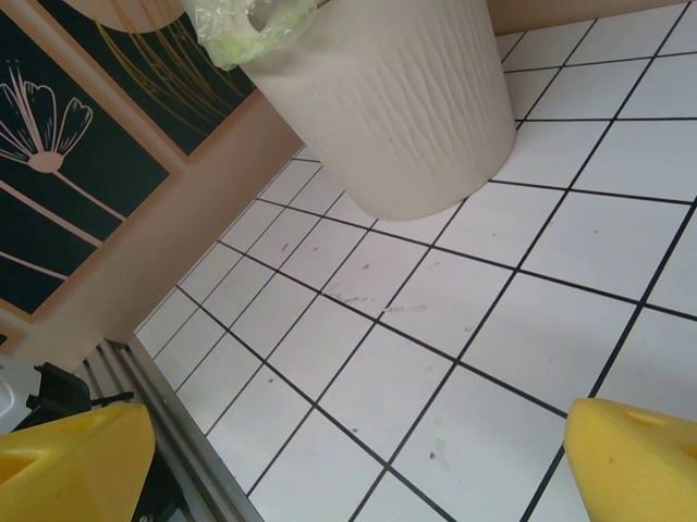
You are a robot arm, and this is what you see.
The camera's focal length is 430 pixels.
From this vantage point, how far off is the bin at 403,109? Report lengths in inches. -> 15 inches.
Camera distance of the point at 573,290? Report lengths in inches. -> 13 inches.
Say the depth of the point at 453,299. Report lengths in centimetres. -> 40 centimetres.
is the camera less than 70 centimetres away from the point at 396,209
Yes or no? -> Yes.
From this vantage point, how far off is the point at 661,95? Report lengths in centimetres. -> 42 centimetres.
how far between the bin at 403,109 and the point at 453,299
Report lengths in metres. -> 0.18 metres.
